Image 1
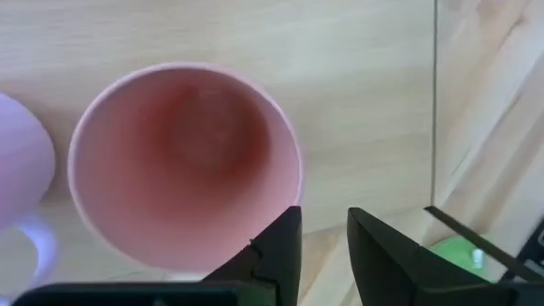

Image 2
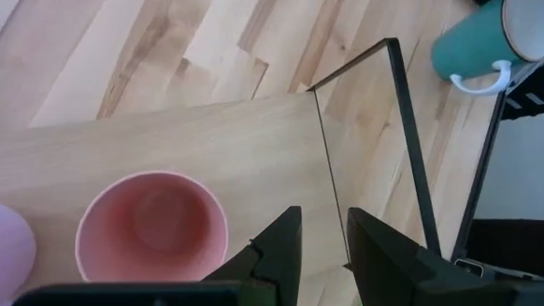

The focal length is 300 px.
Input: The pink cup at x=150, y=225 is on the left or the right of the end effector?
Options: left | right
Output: left
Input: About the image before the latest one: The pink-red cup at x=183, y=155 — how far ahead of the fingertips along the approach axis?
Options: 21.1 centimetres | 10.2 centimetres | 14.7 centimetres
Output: 10.2 centimetres
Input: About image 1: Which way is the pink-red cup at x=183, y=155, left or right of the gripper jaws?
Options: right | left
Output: left
